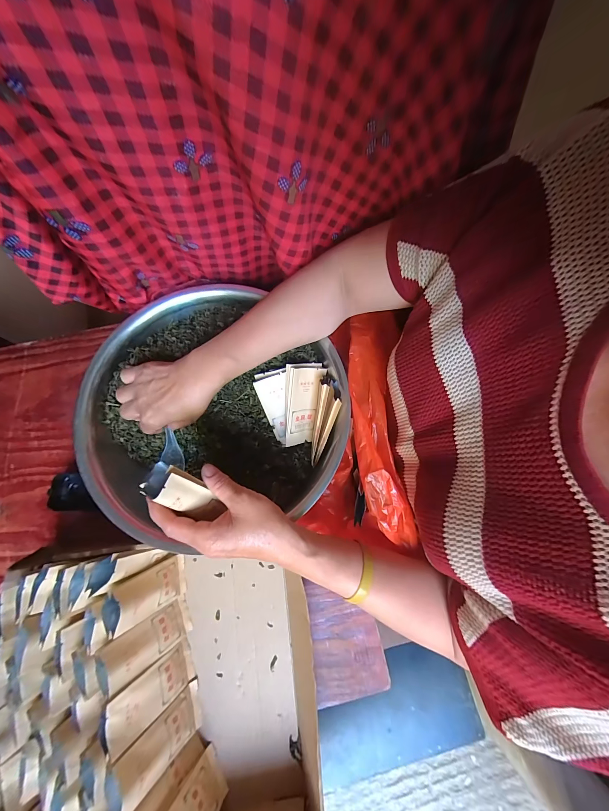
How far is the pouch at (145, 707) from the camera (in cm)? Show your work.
Edges: (189, 651), (101, 743)
True span ≈ 15.1 cm
Span in pixels = √((189 - 101)² + (743 - 651)²) = 127 px
Focal length ≈ 290 px
Distance = focal length · true span / span in pixels = 290 · 15.1 / 127 = 34.5 cm
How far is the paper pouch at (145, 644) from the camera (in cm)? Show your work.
Edges: (96, 678), (183, 622)
True span ≈ 12.7 cm
Span in pixels = √((183 - 96)² + (678 - 622)²) = 103 px
Distance = focal length · true span / span in pixels = 290 · 12.7 / 103 = 35.8 cm
